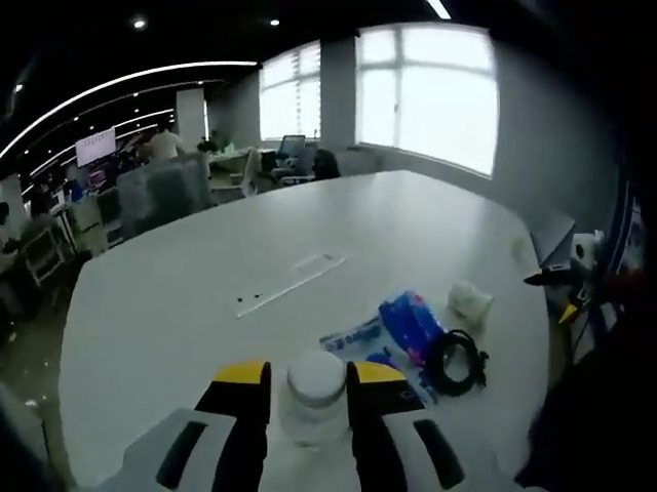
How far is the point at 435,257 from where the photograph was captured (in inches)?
19.03

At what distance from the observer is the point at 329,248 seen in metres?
0.521

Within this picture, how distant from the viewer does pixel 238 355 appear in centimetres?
30.0

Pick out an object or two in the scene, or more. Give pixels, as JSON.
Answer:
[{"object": "clear water bottle", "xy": [316, 395]}]

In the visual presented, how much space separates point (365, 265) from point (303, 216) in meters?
0.291

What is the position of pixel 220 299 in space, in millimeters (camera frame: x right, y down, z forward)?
(-202, 83, 394)

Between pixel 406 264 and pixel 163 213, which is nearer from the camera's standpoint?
pixel 406 264

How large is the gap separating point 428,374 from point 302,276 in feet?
0.995

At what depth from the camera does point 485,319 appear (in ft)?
1.062

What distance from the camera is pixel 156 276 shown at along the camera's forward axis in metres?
0.452

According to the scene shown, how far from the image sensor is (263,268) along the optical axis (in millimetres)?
470

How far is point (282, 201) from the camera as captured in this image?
30.90 inches

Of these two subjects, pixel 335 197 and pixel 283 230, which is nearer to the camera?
pixel 283 230

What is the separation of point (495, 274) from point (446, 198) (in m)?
0.538

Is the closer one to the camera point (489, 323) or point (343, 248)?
point (489, 323)

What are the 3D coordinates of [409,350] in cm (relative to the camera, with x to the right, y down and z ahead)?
(12.9, 13.7, 28.4)

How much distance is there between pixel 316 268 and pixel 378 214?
12.81 inches

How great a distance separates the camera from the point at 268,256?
50.5 cm
